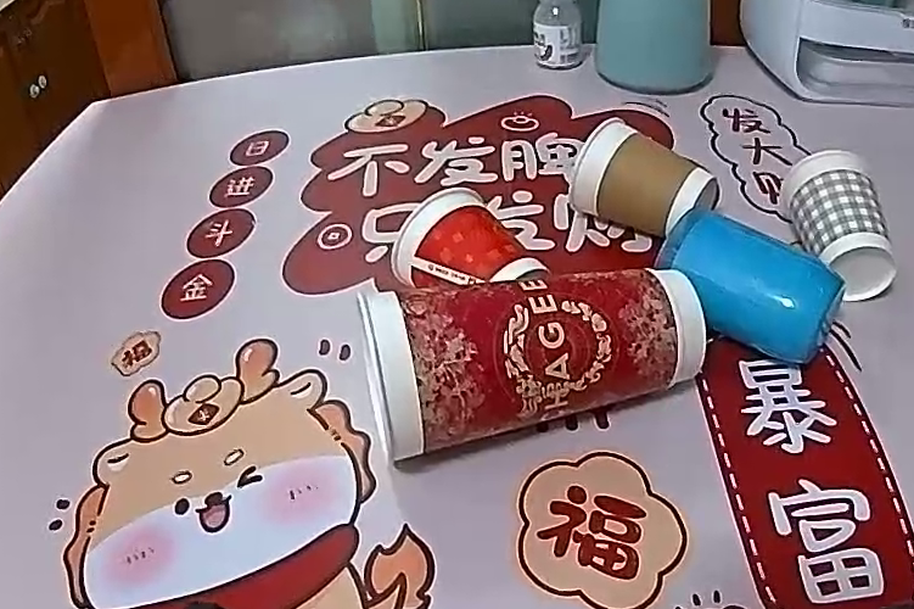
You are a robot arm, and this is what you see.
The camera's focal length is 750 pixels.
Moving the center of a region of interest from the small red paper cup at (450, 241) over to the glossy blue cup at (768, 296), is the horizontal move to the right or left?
Right
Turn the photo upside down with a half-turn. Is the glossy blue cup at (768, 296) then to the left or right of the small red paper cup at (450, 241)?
Left
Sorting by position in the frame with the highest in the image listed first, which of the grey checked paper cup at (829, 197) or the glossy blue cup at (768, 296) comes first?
The grey checked paper cup
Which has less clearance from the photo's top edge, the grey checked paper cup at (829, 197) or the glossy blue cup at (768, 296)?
The grey checked paper cup
